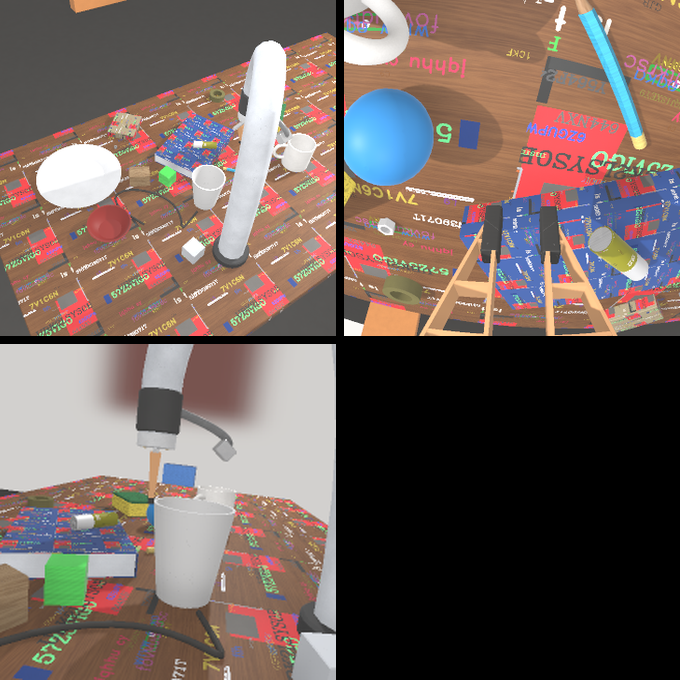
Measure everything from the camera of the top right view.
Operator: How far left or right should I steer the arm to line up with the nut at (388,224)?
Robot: 0.125 m left
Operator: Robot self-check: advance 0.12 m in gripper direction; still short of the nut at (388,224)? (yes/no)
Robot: No
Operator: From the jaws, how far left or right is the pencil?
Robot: 0.050 m right
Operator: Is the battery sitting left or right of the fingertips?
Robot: Right
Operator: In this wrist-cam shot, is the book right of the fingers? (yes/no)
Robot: Yes
